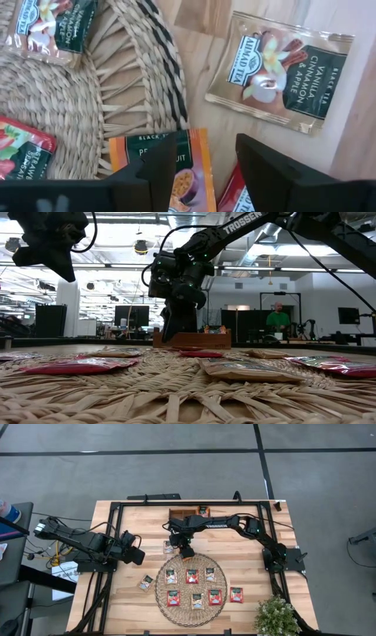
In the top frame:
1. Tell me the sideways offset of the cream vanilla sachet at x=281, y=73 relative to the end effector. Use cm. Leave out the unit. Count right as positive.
5.1
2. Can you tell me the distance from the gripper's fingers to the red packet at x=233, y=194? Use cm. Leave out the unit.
4.8
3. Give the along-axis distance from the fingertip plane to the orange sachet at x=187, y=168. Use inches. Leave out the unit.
0.4
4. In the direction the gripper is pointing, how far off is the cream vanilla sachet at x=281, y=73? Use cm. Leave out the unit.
3.0
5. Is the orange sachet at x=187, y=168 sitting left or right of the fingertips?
left
